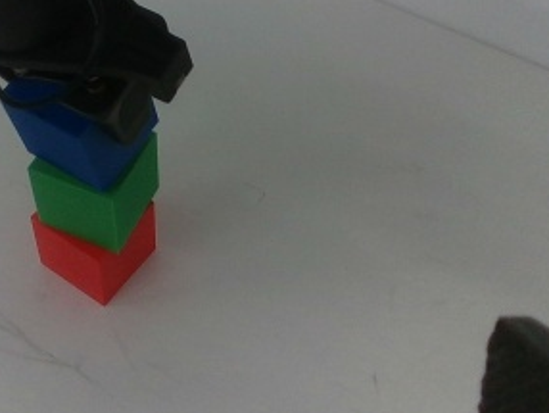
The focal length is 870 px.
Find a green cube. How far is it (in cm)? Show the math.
Position in the image: (95, 216)
Opposite edges: (39, 214), (156, 189)
Size in the image = √((156 - 39)² + (214 - 189)²) = 120 px
Actual size ≈ 6.5 cm
Depth = focal length · actual size / size in the image = 870 · 6.5 / 120 = 47.1 cm
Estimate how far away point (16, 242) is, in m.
0.53
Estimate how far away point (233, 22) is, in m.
0.66
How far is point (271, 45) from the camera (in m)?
0.65
